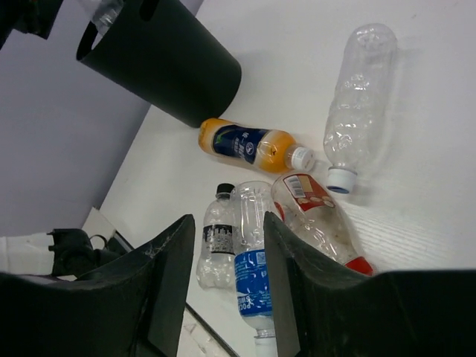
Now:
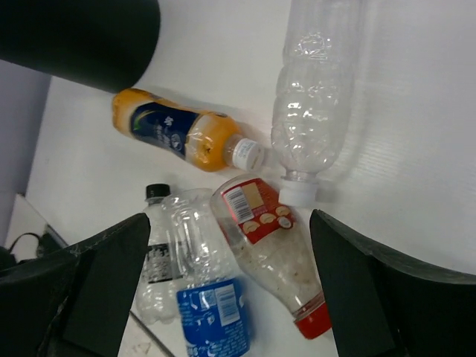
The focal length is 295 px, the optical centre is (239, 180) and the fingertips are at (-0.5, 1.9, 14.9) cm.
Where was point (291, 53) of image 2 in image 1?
[341, 87]
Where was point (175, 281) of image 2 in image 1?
[234, 250]
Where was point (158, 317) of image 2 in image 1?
[215, 283]
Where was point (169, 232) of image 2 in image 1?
[235, 213]
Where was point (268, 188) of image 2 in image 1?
[316, 183]
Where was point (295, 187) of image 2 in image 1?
[340, 173]
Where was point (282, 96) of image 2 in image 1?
[334, 112]
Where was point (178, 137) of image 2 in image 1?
[251, 144]
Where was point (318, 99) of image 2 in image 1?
[359, 114]
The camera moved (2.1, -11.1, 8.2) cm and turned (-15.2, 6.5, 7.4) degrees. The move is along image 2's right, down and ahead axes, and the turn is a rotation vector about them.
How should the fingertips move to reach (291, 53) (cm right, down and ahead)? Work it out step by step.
Same point in image 1: (341, 87)
Lens distortion: small
Without the rotation = (341, 87) rotated by (15.2, -6.5, -7.4) degrees = (297, -17)
Shift in y = -17 - 53 = -70 px
Pixels from centre = -17 - 180 = -197 px
Depth = (focal length * move down - pixels from centre * move ahead) / shift = (295 * (-11.1) - (-197) * 8.2) / (-70) = (-3274.5 - (-1615.4)) / (-70) = -1659.1 / (-70) = 23.7 cm
Right of the camera = (x - centre x) * depth / focal length = (291 - 239) * 23.7 / 295 = 4.2 cm
Down from the camera = (y - centre y) * depth / focal length = (53 - 180) * 23.7 / 295 = -10.2 cm
From the fingertips = (right, down, depth) - fingertips = (4.2, -10.2, 23.7) - (-0.5, 1.9, 14.9) = (4.7, -12.1, 8.8) cm
If I closed now, would that point be between the fingertips? no
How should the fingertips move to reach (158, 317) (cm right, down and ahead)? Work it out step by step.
Same point in image 1: (215, 283)
Lens distortion: small
Without the rotation = (215, 283) rotated by (15.2, -6.5, -7.4) degrees = (191, 206)
Shift in y = 206 - 317 = -111 px
Pixels from centre = 206 - 180 = 26 px
Depth = (focal length * move down - pixels from centre * move ahead) / shift = (295 * (-11.1) - 26 * 8.2) / (-111) = (-3274.5 - 213.2) / (-111) = -3487.7 / (-111) = 31.4 cm
Right of the camera = (x - centre x) * depth / focal length = (158 - 239) * 31.4 / 295 = -8.6 cm
Down from the camera = (y - centre y) * depth / focal length = (317 - 180) * 31.4 / 295 = 14.6 cm
From the fingertips = (right, down, depth) - fingertips = (-8.6, 14.6, 31.4) - (-0.5, 1.9, 14.9) = (-8.1, 12.7, 16.5) cm
If I closed now, would that point be between the fingertips? no
